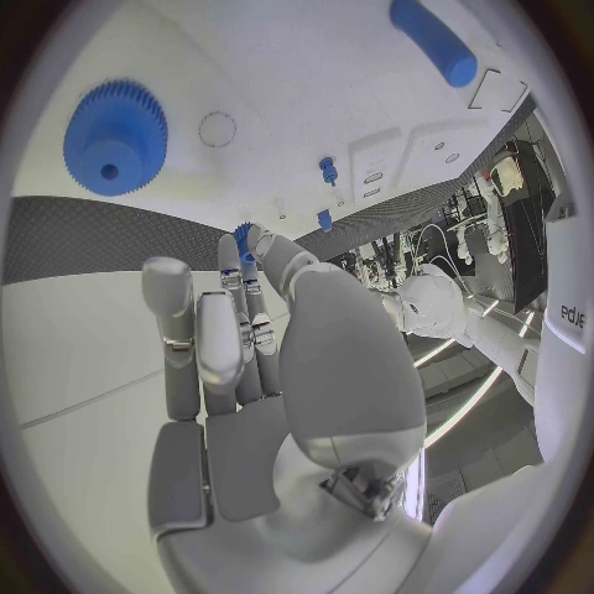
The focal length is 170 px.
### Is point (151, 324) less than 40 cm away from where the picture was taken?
No.

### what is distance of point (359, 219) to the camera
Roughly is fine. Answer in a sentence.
From the lens, point (359, 219) is about 33 cm away.

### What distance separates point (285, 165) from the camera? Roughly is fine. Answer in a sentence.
The camera is separated from point (285, 165) by 13 cm.

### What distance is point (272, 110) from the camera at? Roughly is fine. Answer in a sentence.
The distance from the camera to point (272, 110) is 8 cm.

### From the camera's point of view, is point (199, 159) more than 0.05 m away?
Yes.

